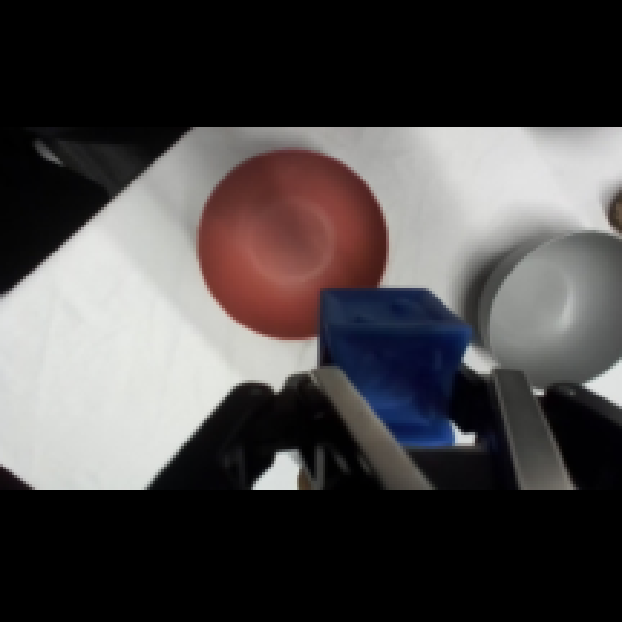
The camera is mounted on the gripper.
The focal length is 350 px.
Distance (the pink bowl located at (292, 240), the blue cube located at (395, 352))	0.27 meters
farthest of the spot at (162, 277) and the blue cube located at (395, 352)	the spot at (162, 277)
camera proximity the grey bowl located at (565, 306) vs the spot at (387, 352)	the spot at (387, 352)
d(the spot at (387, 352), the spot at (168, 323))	0.32 meters
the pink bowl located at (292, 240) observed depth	0.37 meters
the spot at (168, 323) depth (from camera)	0.39 meters
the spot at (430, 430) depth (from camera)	0.13 meters
